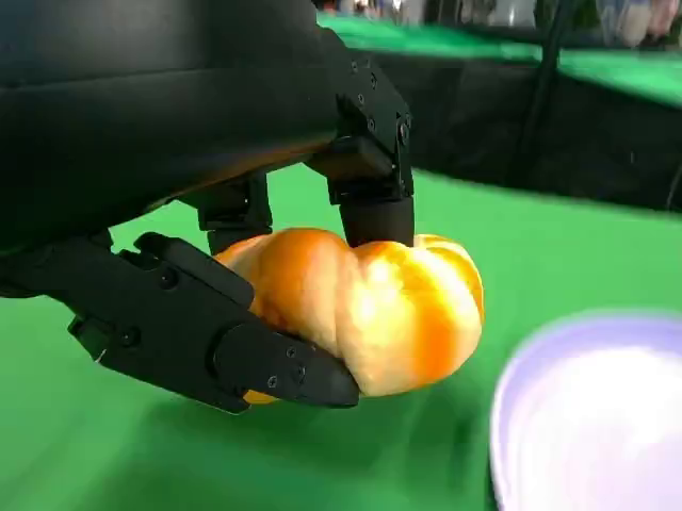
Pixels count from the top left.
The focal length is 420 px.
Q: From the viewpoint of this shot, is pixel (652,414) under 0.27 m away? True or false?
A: true
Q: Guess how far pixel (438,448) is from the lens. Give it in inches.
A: roughly 6.4 in
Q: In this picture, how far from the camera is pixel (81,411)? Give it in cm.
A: roughly 16.7 cm
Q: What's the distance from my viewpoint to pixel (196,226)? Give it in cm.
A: roughly 31.8 cm
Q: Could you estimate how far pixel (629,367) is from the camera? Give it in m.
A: roughly 0.194 m
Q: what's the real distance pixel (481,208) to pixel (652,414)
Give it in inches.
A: roughly 9.3 in
